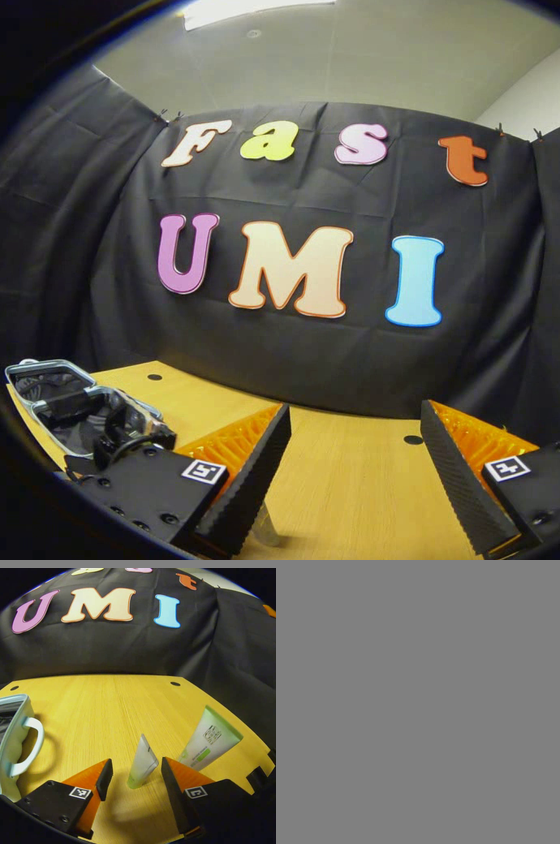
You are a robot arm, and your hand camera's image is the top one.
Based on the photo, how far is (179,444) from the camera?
469 mm

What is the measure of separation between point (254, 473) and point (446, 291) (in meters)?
0.751

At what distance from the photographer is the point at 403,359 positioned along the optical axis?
654 millimetres

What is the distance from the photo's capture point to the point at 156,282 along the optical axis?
0.951 m

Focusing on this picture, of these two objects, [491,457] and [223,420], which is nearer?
[491,457]

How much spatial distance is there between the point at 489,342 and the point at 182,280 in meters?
1.055

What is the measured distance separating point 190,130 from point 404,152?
41.94 inches

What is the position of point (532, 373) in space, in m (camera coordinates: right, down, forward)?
(0.739, 0.333, 0.453)

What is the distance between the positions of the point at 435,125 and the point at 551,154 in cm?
51.2

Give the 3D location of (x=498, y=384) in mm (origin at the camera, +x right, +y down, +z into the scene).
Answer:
(659, 384, 538)

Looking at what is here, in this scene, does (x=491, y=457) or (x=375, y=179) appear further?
(x=375, y=179)

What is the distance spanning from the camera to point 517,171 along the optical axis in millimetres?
587

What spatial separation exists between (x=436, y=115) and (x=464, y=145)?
0.751 ft

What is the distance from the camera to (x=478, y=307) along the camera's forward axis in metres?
0.590

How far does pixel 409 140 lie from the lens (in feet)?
2.505

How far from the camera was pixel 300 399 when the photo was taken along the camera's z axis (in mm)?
754

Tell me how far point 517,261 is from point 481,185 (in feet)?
1.108

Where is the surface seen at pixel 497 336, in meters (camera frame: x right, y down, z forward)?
(0.640, 0.196, 0.561)

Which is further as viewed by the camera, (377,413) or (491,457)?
(377,413)

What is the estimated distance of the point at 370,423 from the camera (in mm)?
638

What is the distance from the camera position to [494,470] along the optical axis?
4.1 centimetres
